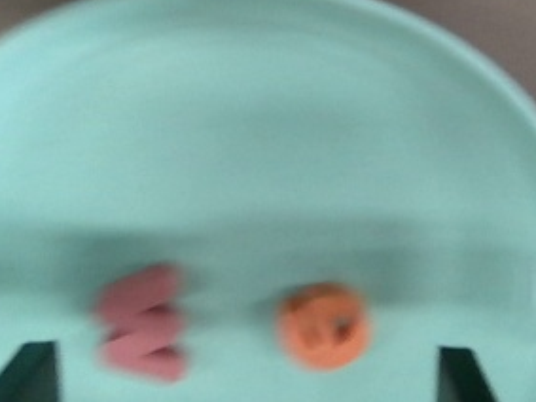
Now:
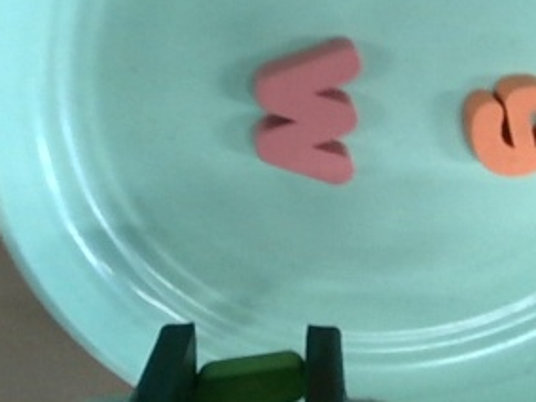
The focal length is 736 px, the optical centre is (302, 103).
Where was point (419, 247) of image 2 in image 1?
out of view
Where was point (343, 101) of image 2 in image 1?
[171, 314]
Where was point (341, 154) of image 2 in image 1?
[173, 358]
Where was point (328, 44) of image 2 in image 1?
[154, 268]
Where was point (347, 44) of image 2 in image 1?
[170, 266]
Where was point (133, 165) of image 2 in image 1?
out of view
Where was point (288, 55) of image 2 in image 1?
[121, 277]
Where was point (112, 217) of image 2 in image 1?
out of view
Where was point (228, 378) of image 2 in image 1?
moved
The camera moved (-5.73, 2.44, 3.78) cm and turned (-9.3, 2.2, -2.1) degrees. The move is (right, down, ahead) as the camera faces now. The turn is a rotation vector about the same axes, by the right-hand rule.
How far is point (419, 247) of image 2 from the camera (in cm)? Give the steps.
Match in image 1: out of view, so can't triangulate
Depth by eye ≈ 20.1 cm
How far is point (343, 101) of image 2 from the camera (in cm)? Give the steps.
Match in image 1: (171, 314)
Lens distortion: small
Corrected for the turn = (171, 314) rotated by (9.3, -2.2, 2.1) degrees = (141, 185)
Shift in x = 141 - 343 = -202 px
Pixels from centre = 141 - 302 = -161 px
Depth = (focal length · move right - pixels from centre · move ahead) / shift = (736 · (-5.73) - (-161) · 3.78) / (-202) = (-4217.28 - (-608.58)) / (-202) = -3608.7 / (-202) = 17.9 cm
